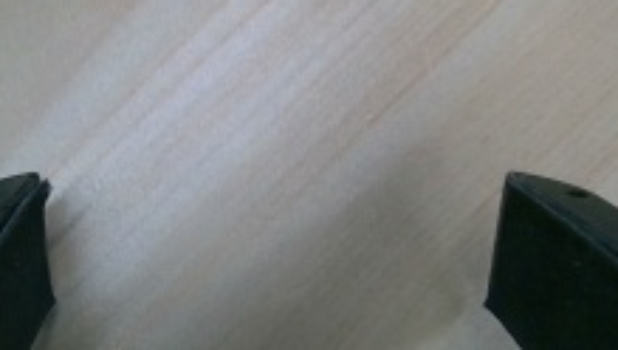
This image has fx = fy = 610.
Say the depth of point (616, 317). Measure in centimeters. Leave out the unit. 7.7
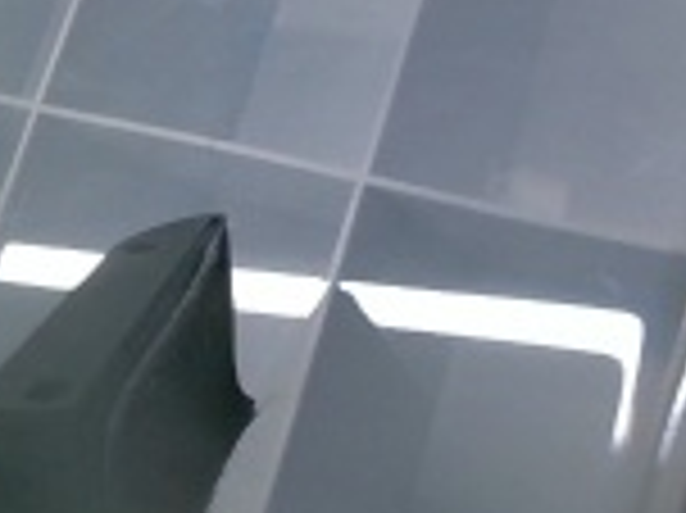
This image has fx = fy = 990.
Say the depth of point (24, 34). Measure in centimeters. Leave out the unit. 23.8
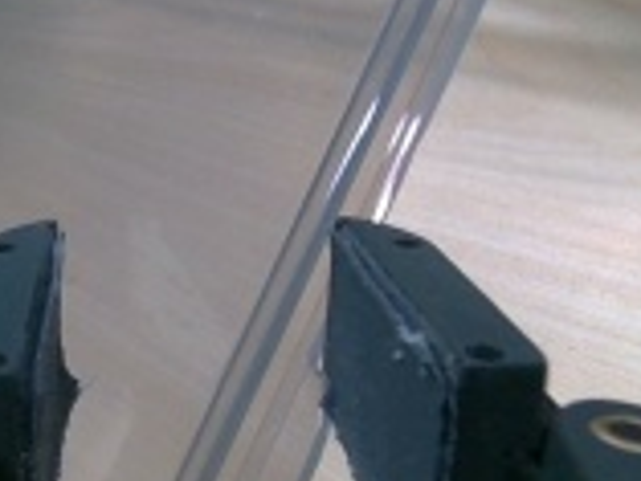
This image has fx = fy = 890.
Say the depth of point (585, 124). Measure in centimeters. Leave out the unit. 19.8
